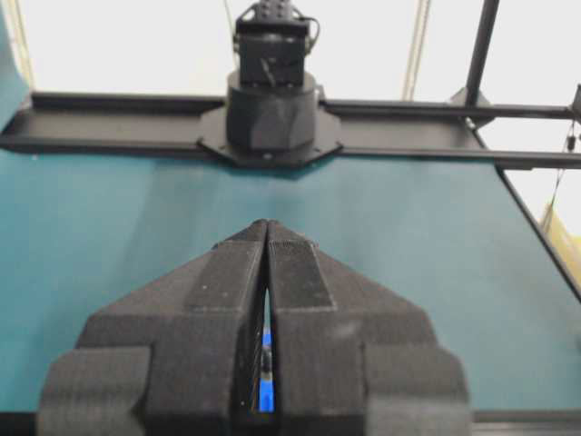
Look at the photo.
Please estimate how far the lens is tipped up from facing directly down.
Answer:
approximately 57 deg
